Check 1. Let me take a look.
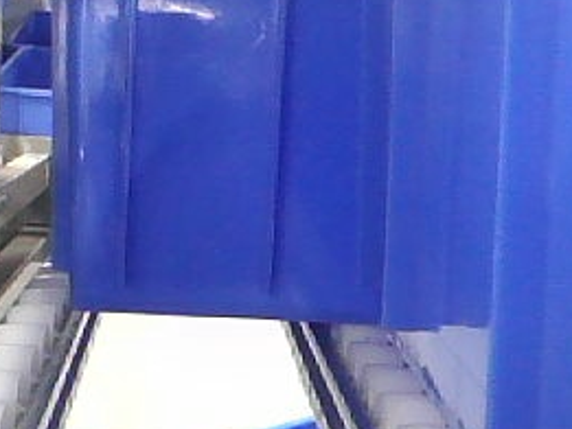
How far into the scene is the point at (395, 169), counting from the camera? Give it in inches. 17.3 inches
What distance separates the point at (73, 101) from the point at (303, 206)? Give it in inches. 4.8 inches
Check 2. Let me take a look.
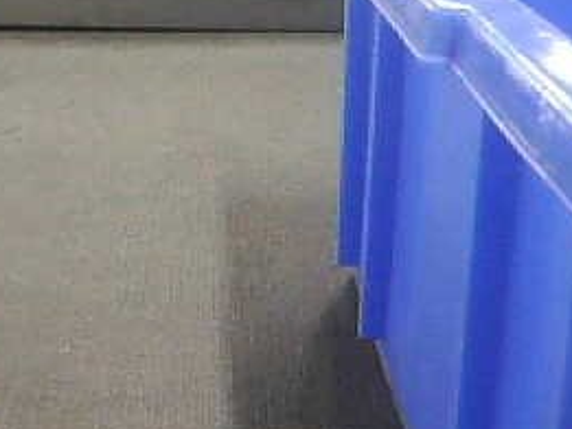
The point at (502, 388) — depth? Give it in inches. 10.2 inches
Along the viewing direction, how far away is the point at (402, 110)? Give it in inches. 14.2 inches
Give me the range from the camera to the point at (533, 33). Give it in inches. 9.0 inches
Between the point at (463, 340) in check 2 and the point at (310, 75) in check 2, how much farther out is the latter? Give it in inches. 22.2 inches
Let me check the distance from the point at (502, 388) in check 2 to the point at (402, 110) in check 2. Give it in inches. 4.9 inches
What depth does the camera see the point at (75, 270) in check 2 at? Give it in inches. 19.9 inches
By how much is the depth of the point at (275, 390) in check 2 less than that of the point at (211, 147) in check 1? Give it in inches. 4.1 inches
